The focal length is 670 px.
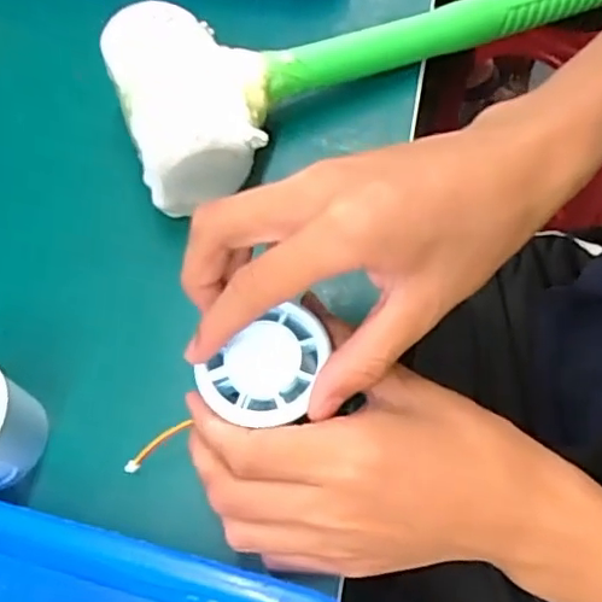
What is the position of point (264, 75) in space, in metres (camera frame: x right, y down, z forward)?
(-0.020, -0.126, 0.371)

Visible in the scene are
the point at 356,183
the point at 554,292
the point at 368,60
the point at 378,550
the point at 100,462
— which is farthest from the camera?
the point at 554,292

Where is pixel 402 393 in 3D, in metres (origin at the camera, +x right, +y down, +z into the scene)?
(0.043, 0.039, 0.282)

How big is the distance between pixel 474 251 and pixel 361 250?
46 mm

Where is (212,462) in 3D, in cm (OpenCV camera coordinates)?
(-3.6, 6.7, 27.9)

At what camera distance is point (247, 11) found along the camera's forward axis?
466 millimetres

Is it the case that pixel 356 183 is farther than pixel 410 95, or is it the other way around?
pixel 410 95

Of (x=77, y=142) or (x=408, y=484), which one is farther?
(x=77, y=142)

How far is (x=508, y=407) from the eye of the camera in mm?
489

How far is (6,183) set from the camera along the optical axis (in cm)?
42.1

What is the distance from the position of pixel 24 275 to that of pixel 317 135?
7.43 inches

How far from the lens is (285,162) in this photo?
39.7 cm

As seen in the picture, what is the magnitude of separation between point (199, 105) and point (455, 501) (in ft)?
0.740

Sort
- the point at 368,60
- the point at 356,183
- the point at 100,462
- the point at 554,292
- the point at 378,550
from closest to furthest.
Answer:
the point at 356,183 < the point at 378,550 < the point at 100,462 < the point at 368,60 < the point at 554,292

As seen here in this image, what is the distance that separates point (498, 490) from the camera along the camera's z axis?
0.265 meters

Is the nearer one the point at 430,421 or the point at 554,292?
the point at 430,421

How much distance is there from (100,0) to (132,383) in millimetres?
277

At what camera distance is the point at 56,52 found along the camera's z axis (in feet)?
1.482

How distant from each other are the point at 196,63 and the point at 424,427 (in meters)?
0.226

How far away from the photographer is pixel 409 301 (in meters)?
0.256

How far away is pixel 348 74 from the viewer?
15.49 inches

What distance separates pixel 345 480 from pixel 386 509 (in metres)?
0.021

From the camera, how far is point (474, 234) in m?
0.251
